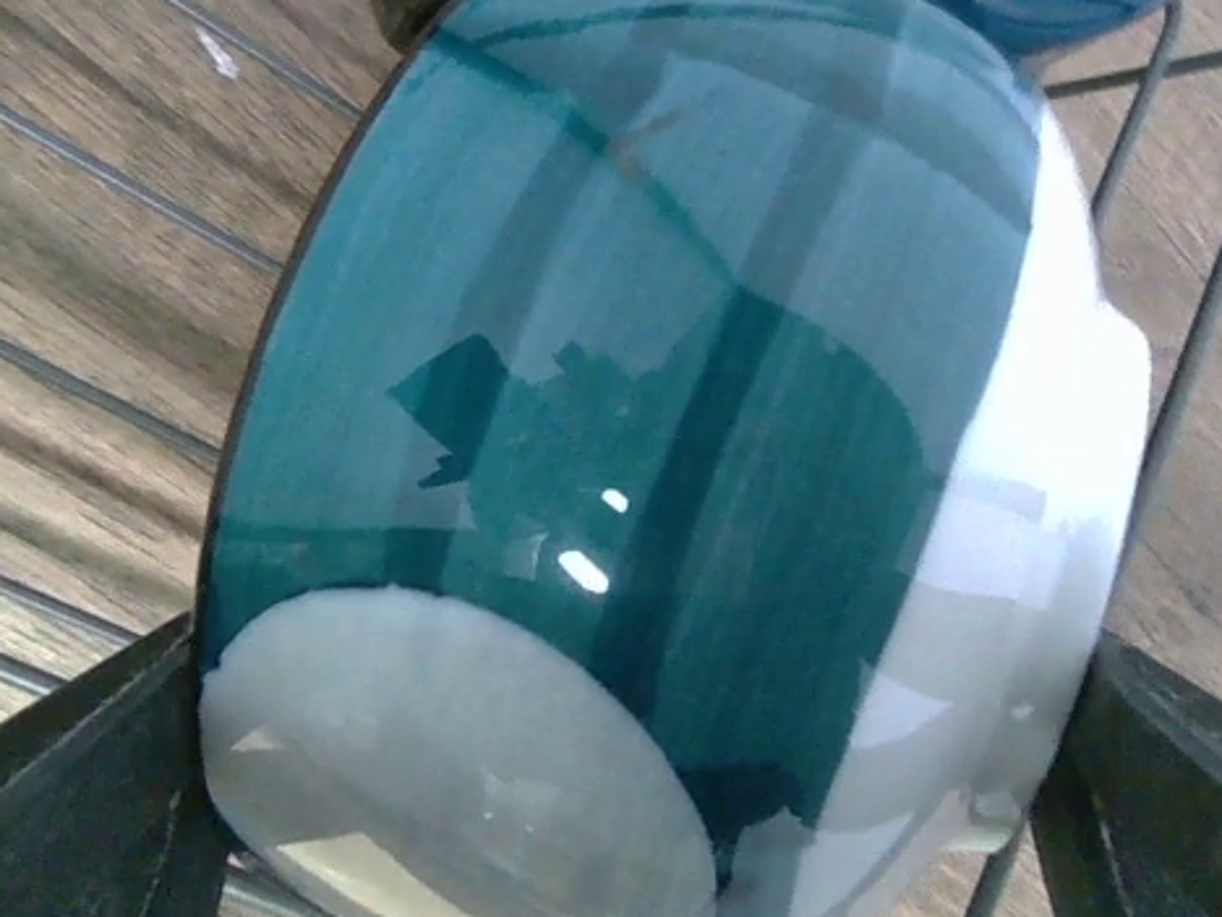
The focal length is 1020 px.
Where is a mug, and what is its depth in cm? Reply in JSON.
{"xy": [680, 471], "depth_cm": 7.0}
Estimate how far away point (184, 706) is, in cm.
8.1
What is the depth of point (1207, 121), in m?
0.29
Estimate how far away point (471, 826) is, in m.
0.07
